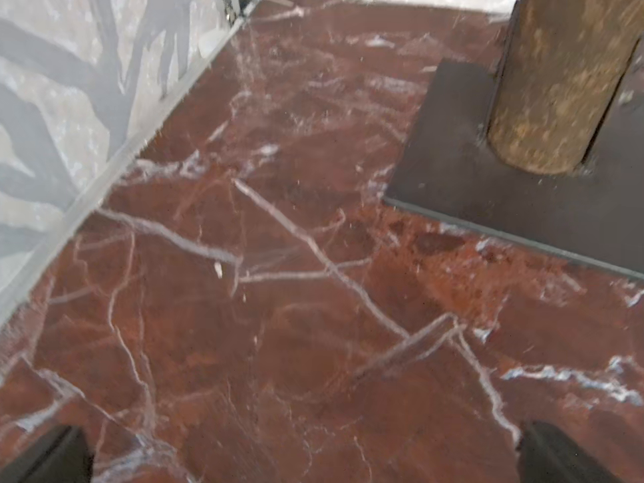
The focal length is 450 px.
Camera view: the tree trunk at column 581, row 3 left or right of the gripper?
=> Right.
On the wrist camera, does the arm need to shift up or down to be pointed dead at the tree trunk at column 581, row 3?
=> Up.
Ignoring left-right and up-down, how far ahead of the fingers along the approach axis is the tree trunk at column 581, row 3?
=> Approximately 14.4 cm.
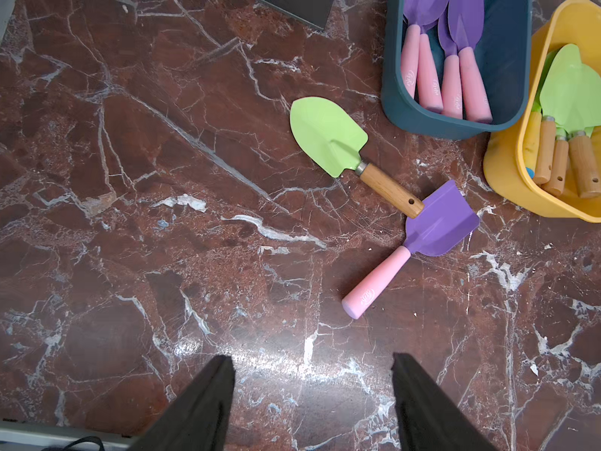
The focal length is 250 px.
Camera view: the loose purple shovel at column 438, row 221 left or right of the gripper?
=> Right.
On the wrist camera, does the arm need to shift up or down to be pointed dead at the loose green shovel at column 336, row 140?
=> Up.
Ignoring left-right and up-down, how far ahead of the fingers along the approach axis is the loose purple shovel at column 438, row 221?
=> Approximately 22.8 cm.
